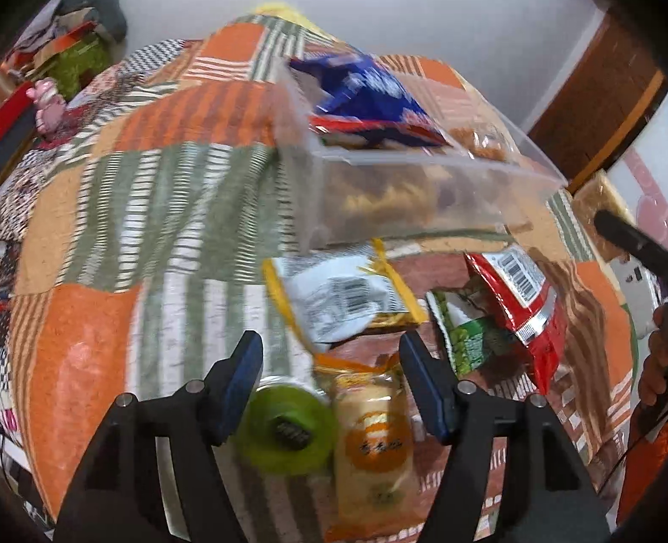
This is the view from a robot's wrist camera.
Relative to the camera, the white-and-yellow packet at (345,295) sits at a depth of 13cm.
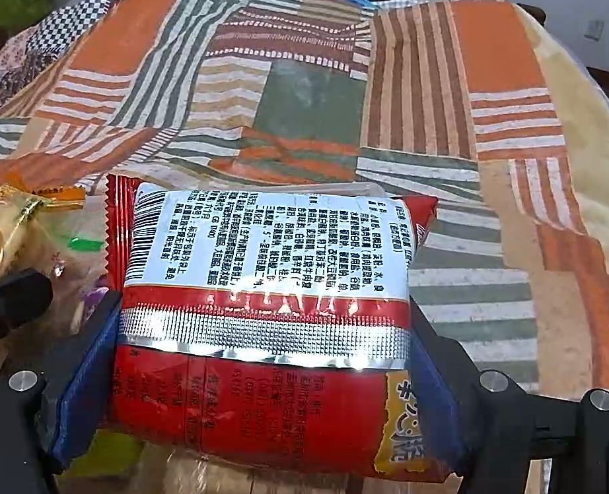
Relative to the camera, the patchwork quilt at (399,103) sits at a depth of 42cm.
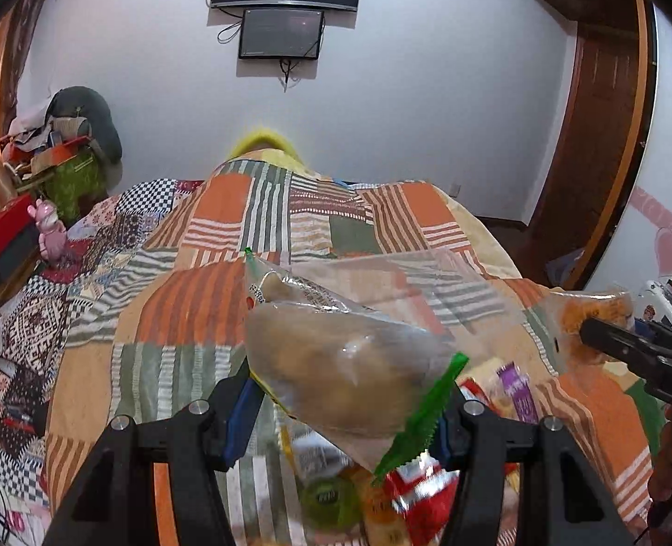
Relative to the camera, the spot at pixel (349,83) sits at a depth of 129cm.
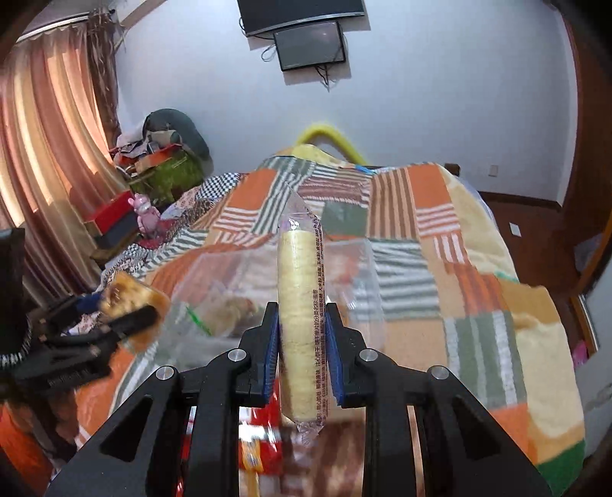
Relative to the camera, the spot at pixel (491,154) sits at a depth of 114cm.
